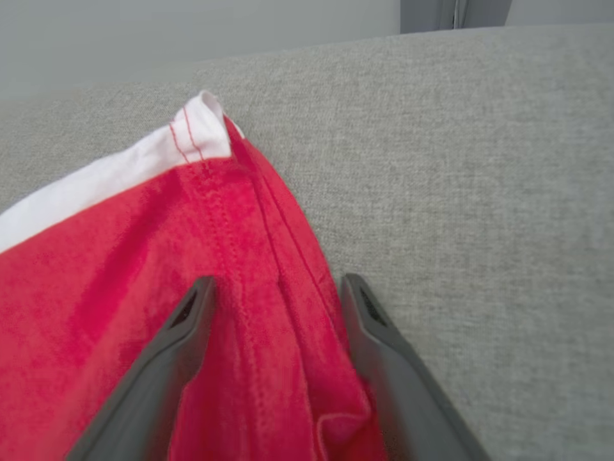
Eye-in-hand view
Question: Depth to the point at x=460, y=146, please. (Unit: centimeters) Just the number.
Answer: 11.0

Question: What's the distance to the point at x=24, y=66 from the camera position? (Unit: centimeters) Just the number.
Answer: 51.9

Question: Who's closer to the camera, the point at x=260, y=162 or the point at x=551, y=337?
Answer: point at x=551, y=337

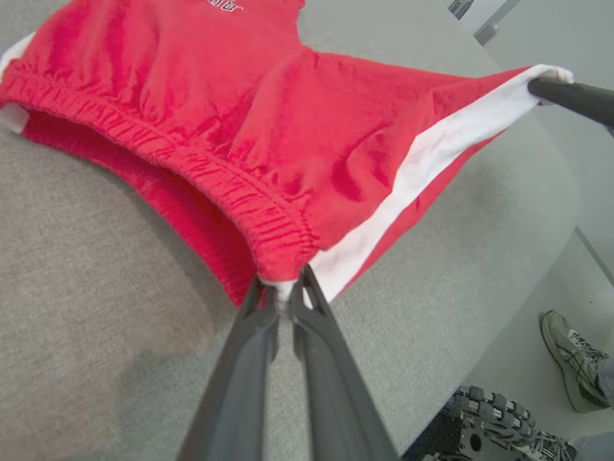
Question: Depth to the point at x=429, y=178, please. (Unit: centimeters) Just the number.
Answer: 22.1

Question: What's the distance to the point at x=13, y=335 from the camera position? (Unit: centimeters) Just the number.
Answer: 12.7

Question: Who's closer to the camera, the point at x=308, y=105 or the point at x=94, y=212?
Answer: point at x=94, y=212

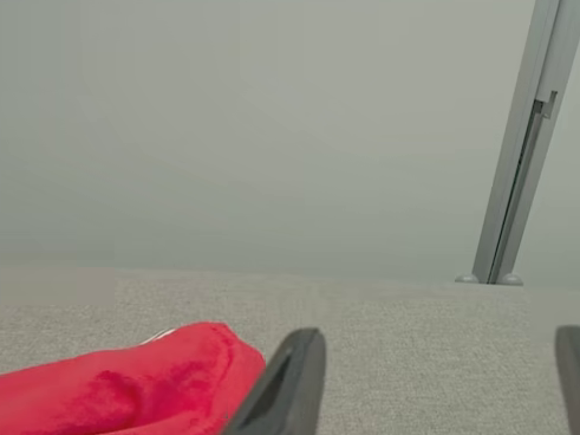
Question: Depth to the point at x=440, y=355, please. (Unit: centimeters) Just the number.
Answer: 35.0

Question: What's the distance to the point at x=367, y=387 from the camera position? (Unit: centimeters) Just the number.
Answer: 31.5

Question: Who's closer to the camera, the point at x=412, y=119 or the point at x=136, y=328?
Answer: point at x=136, y=328

